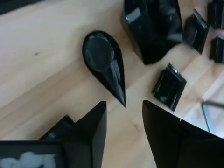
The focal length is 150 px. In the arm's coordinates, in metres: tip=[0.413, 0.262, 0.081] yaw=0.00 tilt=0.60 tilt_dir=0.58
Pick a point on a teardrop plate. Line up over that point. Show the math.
Teardrop plate: pixel (104, 64)
Spot straight below the gripper: (86, 95)
Error right in the image ≈ 0.017 m
Error up in the image ≈ 0.038 m
Image right, in the arm's axes = (cos(yaw), sin(yaw)) = (cos(0.00), sin(0.00)) = (1.000, 0.000)
Image up, in the arm's axes = (-sin(yaw), cos(yaw)) = (0.000, 1.000)
Move = error right * image right + error up * image up = 0.017 * (1.000, 0.000) + 0.038 * (0.000, 1.000) = (0.017, 0.038) m
Target = tip + move = (0.413, 0.262) + (0.017, 0.038) = (0.430, 0.300) m
Length of the move = sqrt(0.017^2 + 0.038^2) = 0.042 m
Lined up already (within 0.02 m)? 0.042 >= 0.02, so no
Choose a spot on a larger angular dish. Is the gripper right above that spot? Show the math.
Larger angular dish: pixel (154, 28)
Spot straight below the gripper: (86, 95)
Error right in the image ≈ 0.091 m
Error up in the image ≈ 0.091 m
Image right, in the arm's axes = (cos(yaw), sin(yaw)) = (cos(0.00), sin(0.00)) = (1.000, 0.000)
Image up, in the arm's axes = (-sin(yaw), cos(yaw)) = (0.000, 1.000)
Move = error right * image right + error up * image up = 0.091 * (1.000, 0.000) + 0.091 * (0.000, 1.000) = (0.091, 0.091) m
Target = tip + move = (0.413, 0.262) + (0.091, 0.091) = (0.504, 0.353) m
Length of the move = sqrt(0.091^2 + 0.091^2) = 0.129 m
Lined up (within 0.02 m)? 0.129 >= 0.02, so no
